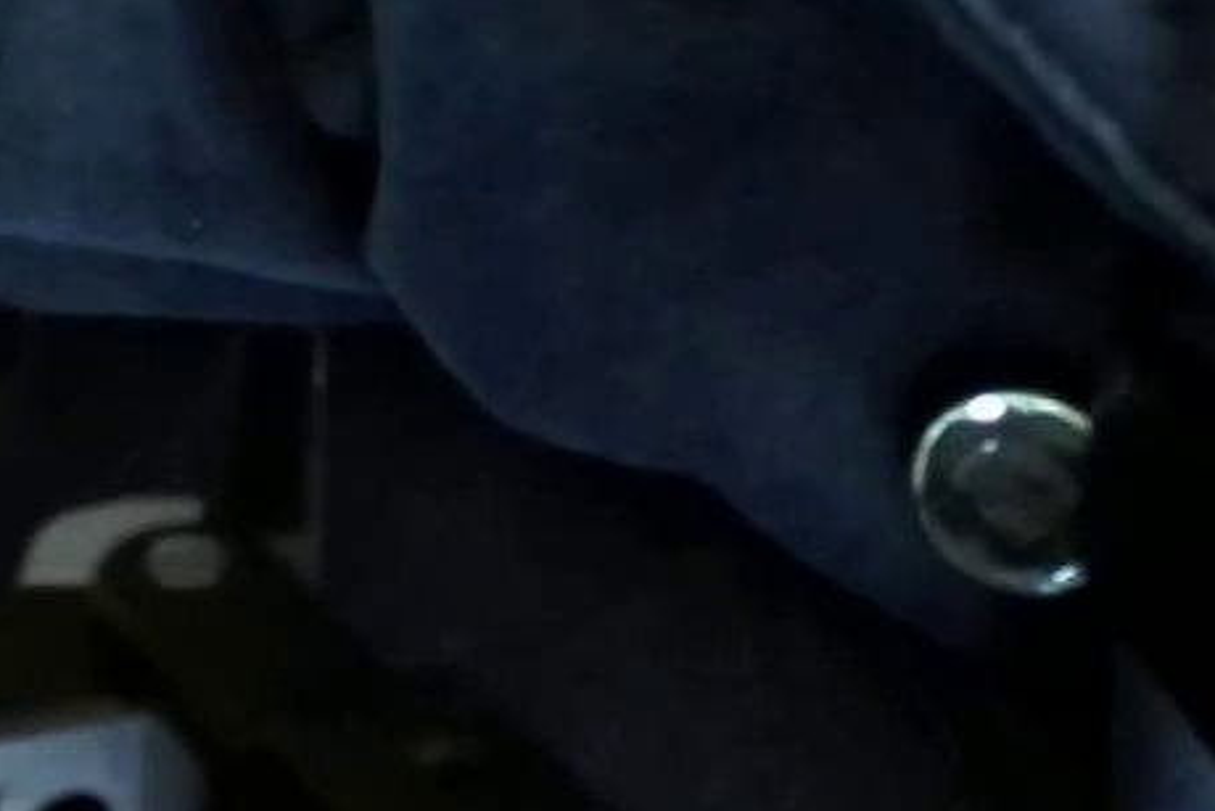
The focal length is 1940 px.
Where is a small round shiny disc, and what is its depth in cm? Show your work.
Location: (1005, 495)
Edge pixels: (997, 589), (1004, 391)
Apparent size = sqrt((1004 - 997)^2 + (589 - 391)^2) = 198 px
Physical size: about 1.9 cm
Distance = focal length * physical size / apparent size = 1940 * 1.9 / 198 = 18.6 cm
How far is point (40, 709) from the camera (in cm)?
11.5
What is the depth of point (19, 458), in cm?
22.5
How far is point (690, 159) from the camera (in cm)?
17.9
